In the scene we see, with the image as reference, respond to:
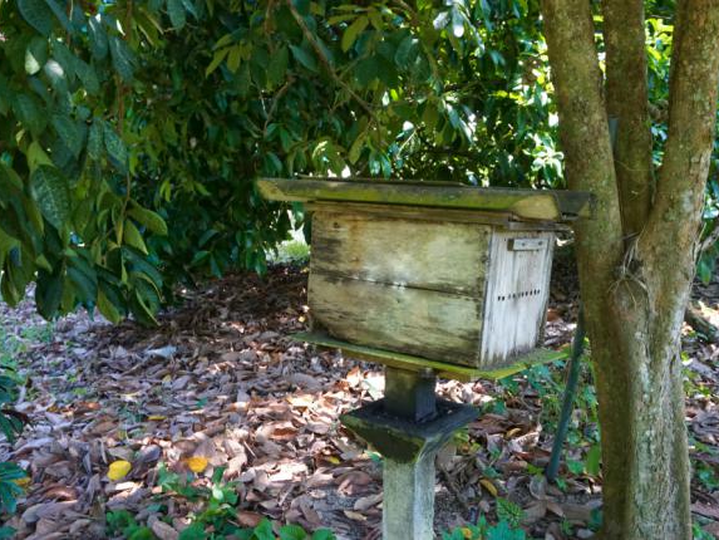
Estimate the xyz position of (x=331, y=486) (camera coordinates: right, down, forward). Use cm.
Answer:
(-12, 90, 261)

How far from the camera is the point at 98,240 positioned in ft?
5.71

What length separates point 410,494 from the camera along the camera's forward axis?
1679 mm

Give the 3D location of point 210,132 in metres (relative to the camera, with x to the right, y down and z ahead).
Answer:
(-0.84, -0.77, 3.51)

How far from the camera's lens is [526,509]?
2.42 meters

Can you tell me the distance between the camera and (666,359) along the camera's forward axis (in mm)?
1997

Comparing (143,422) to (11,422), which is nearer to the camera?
(11,422)

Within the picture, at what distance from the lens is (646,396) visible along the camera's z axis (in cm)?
198

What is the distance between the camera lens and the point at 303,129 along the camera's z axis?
3632 millimetres

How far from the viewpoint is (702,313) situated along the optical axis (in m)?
4.20

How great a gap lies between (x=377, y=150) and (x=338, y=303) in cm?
120

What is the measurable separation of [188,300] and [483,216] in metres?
4.35

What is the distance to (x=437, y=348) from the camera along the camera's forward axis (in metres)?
1.49

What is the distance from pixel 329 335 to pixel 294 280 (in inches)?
160

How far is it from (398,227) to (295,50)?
2.84 ft

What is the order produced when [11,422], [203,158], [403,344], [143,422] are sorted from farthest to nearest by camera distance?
[203,158] → [143,422] → [11,422] → [403,344]

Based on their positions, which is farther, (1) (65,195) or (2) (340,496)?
(2) (340,496)

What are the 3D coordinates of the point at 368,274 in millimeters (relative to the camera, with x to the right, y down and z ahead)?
(22, 11, 1575)

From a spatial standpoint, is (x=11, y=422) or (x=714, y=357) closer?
(x=11, y=422)

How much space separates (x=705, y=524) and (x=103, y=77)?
2.65 meters

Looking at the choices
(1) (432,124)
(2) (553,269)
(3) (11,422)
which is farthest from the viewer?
(2) (553,269)

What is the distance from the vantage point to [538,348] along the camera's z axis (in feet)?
5.62

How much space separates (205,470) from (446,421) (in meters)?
1.45
